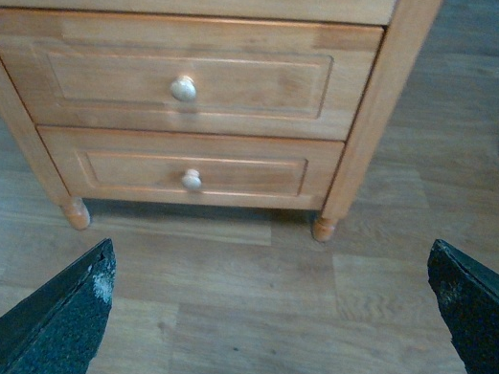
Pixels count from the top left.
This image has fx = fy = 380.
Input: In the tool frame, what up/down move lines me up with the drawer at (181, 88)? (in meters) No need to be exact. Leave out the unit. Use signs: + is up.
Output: -0.06
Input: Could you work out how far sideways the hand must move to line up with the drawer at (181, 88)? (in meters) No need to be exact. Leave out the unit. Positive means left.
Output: 0.06
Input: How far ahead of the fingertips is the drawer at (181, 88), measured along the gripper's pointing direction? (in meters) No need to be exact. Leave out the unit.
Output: 0.29
